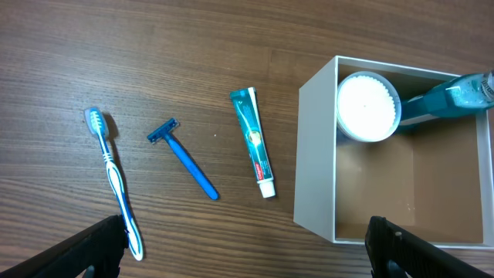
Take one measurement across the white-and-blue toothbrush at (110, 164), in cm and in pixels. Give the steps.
True size ≈ 18.5 cm
Opposite edges: (91, 107), (142, 258)
Size in the image = √((142 − 91)² + (258 − 107)²) = 159 px
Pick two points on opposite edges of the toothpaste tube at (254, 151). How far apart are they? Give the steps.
True size ≈ 14.2 cm
Opposite edges: (241, 90), (264, 197)
Size in the image = √((264 − 241)² + (197 − 90)²) = 109 px
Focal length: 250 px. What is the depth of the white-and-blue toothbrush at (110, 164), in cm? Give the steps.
Depth = focal length × true size / size in the image = 250 × 18.5 / 159 = 29.1 cm
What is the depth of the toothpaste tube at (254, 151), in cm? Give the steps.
Depth = focal length × true size / size in the image = 250 × 14.2 / 109 = 32.6 cm
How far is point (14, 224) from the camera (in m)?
0.28
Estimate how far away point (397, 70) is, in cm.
27.8
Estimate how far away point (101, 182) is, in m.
0.30
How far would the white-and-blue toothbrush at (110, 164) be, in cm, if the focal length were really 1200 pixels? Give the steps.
Depth = focal length × true size / size in the image = 1200 × 18.5 / 159 = 139.6 cm
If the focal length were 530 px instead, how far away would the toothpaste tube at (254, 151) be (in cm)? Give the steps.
Depth = focal length × true size / size in the image = 530 × 14.2 / 109 = 69.0 cm
